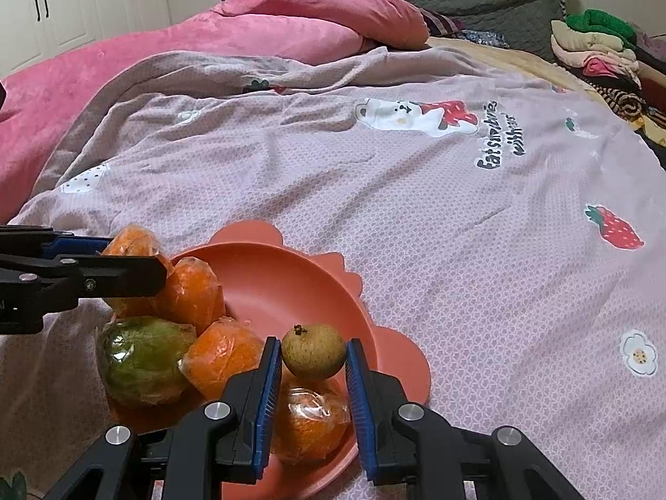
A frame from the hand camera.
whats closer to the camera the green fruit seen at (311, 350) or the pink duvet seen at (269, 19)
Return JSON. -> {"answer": "green fruit"}
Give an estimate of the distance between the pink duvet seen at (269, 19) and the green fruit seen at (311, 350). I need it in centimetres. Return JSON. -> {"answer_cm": 62.4}
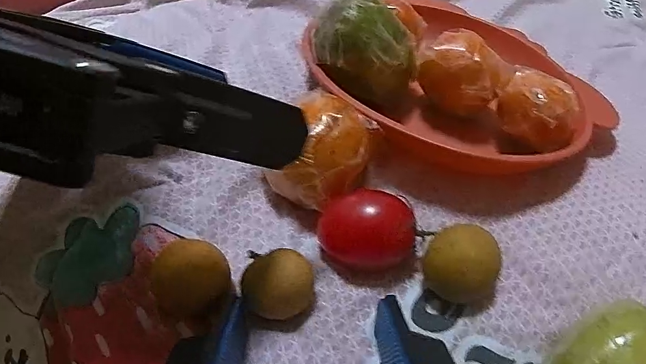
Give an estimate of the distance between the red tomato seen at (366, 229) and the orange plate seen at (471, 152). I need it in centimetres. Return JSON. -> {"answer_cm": 4.5}
